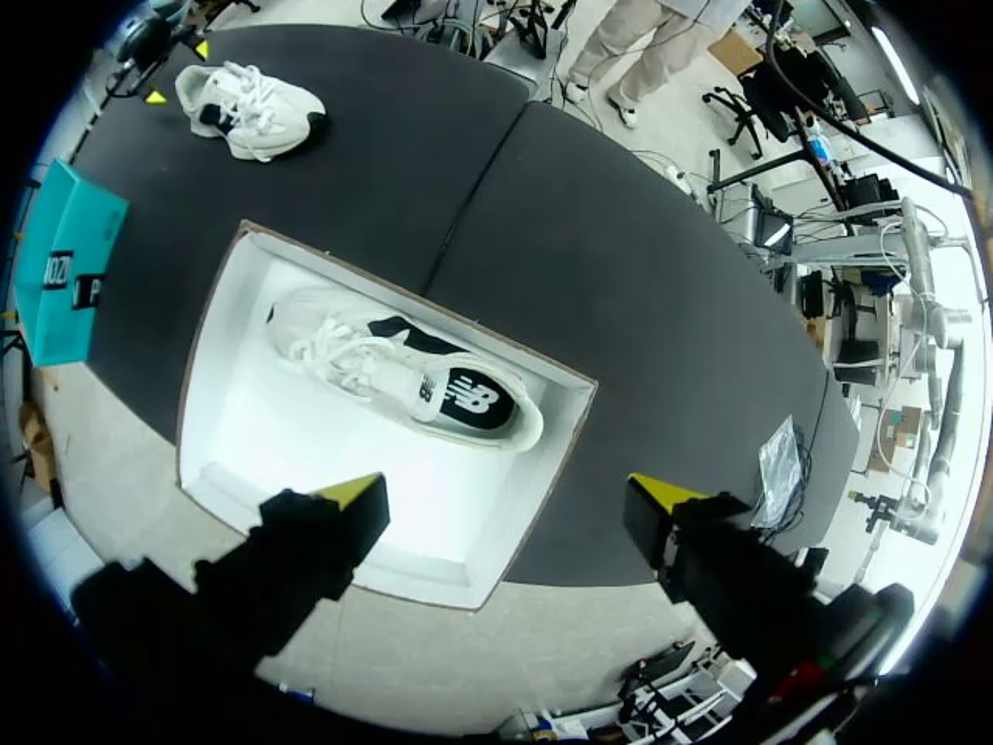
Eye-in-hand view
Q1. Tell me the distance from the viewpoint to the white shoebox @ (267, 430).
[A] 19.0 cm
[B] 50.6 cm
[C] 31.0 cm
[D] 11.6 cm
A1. C

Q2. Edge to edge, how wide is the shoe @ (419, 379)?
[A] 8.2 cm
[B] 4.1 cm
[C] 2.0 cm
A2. A

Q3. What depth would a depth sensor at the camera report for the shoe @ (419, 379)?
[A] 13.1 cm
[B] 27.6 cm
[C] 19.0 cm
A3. B

